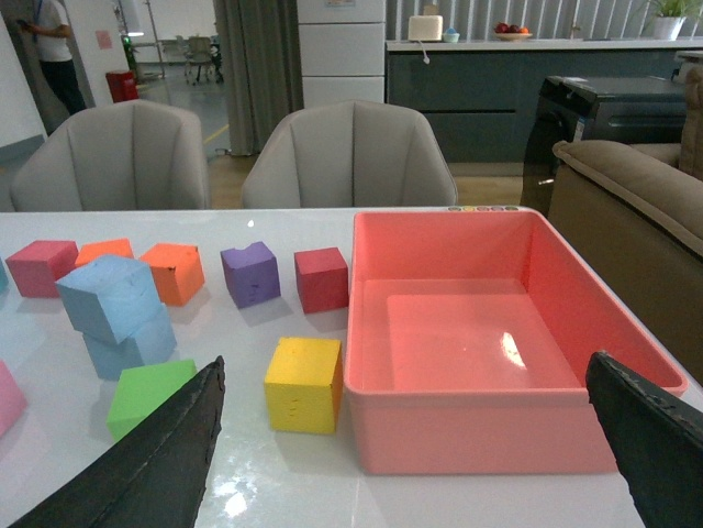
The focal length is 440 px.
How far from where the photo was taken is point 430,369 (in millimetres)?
478

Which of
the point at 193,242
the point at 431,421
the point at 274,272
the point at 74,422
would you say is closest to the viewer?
the point at 431,421

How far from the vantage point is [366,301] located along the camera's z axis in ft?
1.94

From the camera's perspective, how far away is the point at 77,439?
406 mm

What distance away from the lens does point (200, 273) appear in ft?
2.04

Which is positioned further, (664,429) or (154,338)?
(154,338)

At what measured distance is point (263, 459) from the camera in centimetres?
38.5

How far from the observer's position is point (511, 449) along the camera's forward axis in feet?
1.12

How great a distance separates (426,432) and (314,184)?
798 mm

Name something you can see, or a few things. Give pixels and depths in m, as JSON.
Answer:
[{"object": "pink bin", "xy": [461, 440], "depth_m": 0.336}]

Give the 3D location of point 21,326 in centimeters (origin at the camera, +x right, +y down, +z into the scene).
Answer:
(-42.4, 7.3, 55.6)

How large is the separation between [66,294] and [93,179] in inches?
29.63

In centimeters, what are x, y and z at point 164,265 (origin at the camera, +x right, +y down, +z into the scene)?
(-24.0, -0.5, 55.7)

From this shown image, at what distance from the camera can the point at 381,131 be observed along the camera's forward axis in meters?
1.02

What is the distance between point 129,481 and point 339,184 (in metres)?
1.02

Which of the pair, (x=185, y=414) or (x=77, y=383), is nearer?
(x=185, y=414)

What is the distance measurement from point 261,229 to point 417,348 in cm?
41.5

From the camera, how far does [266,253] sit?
0.58 meters
